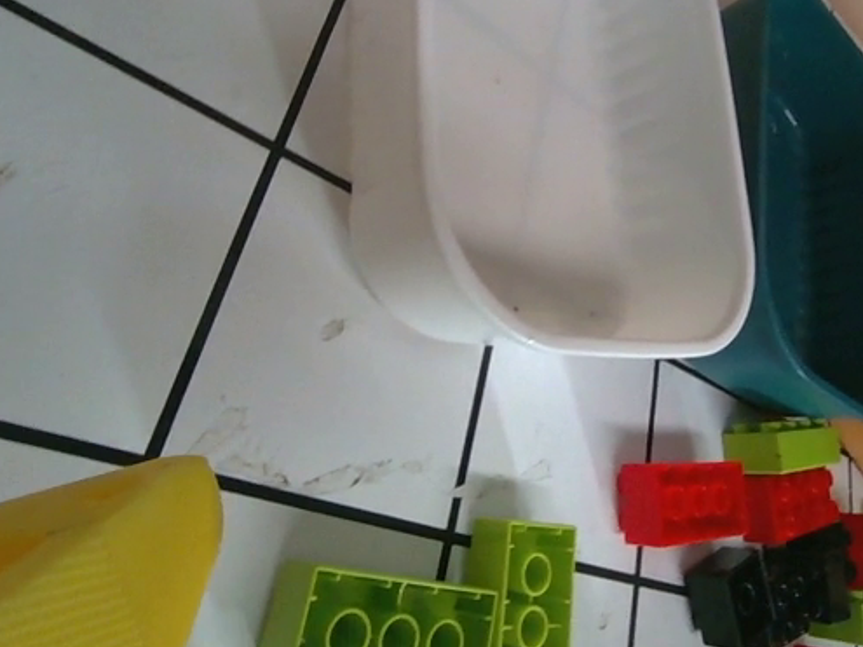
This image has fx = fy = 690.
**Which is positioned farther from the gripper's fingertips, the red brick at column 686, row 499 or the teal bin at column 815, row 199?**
teal bin

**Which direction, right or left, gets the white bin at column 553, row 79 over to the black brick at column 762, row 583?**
right

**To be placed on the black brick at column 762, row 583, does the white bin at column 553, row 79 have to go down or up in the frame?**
down

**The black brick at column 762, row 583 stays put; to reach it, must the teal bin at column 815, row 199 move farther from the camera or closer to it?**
closer

